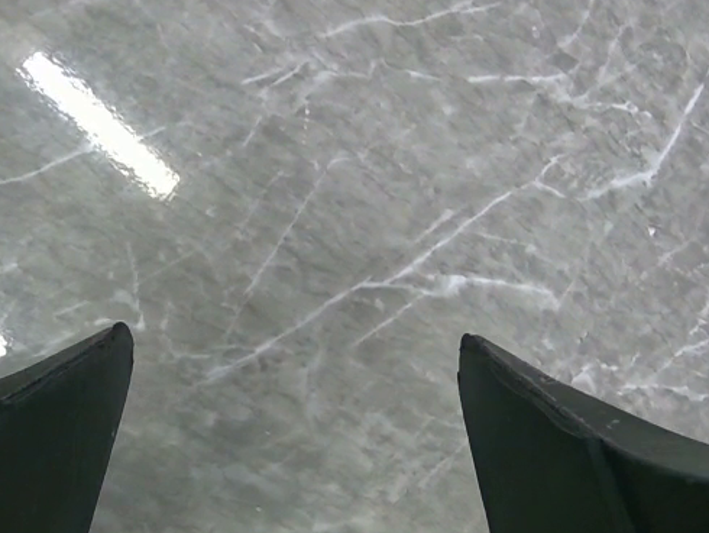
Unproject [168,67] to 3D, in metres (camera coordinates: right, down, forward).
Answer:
(-0.096, -0.102, 0.286)

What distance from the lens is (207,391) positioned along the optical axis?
0.987ft

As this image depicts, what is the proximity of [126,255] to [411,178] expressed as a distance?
17.4 centimetres

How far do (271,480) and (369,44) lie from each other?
0.852 feet

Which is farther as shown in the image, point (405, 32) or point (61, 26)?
point (405, 32)

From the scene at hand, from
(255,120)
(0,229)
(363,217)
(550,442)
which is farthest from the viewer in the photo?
(363,217)

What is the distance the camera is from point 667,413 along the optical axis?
46.5 centimetres

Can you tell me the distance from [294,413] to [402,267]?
0.110m

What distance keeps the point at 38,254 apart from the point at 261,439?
153 mm

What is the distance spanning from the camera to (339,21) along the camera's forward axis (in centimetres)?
32.8

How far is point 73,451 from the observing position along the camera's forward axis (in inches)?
4.36

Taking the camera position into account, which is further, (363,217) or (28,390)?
(363,217)

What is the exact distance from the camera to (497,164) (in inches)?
15.00

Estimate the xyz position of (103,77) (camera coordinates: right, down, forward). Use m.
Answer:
(-0.124, -0.094, 0.273)

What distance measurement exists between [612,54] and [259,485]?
384 millimetres

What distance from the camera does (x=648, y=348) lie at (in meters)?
0.452

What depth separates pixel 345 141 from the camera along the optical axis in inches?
13.07

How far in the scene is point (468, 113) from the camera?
1.212ft

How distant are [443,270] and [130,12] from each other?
23.0cm

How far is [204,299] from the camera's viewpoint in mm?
298

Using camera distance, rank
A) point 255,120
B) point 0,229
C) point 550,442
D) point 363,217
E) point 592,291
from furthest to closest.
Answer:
point 592,291 > point 363,217 > point 255,120 > point 0,229 > point 550,442

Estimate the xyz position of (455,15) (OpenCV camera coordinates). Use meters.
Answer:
(0.063, -0.158, 0.363)
